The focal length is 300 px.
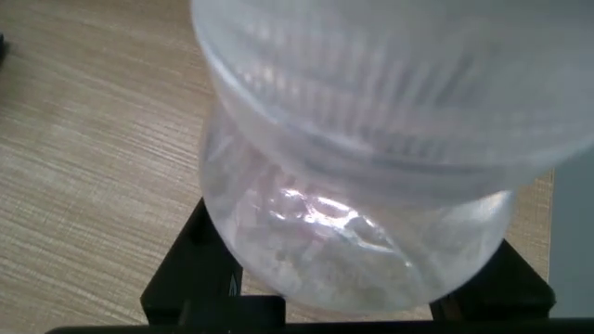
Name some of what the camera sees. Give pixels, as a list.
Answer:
- clear bottle (372, 213)

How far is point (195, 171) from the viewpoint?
19.5 cm
